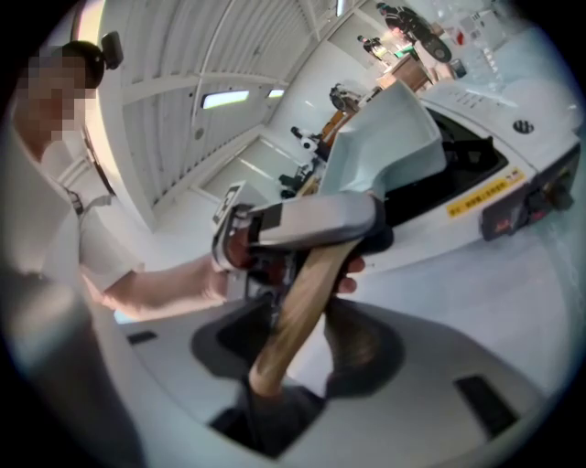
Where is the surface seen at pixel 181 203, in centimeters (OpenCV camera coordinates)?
(-224.3, -51.6, 220.2)

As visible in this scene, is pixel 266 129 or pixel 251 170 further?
pixel 266 129

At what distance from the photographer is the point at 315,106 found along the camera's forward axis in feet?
13.061

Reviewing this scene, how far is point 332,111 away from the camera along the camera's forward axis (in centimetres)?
398.8

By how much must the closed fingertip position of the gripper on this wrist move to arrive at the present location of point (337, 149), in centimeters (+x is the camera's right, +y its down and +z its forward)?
(8.1, -20.1, 12.1)

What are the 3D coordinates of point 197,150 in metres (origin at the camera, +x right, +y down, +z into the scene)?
(-2.036, -1.627, 2.224)

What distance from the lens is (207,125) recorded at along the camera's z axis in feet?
6.618

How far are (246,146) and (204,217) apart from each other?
10.283 feet

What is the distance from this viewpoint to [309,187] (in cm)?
332.2

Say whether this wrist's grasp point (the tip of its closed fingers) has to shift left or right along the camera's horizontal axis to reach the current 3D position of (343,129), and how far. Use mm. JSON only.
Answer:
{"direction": "right", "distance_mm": 101}

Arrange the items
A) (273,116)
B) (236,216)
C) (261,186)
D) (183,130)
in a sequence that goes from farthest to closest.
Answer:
(273,116) > (261,186) > (183,130) > (236,216)

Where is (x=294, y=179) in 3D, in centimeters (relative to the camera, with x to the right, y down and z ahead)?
(-8.1, -150.5, 397.8)

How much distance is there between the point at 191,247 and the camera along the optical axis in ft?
6.685

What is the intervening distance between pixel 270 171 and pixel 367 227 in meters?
4.673

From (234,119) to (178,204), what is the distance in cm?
254.4

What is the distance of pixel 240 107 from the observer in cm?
261.5

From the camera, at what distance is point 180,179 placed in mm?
2229

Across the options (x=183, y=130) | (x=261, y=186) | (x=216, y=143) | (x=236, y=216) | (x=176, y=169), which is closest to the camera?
(x=236, y=216)

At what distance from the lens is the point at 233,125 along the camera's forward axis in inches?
118.18

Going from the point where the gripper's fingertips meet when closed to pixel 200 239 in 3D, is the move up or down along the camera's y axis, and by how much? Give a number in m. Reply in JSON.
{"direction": "down", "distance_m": 0.113}

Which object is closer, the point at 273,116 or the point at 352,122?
the point at 352,122

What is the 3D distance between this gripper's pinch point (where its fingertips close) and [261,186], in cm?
404.1

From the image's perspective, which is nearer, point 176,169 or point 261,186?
point 176,169

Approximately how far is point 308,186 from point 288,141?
10.231ft

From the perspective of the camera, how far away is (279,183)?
14.031 ft

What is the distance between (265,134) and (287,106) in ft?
4.514

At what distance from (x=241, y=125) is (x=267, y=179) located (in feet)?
6.165
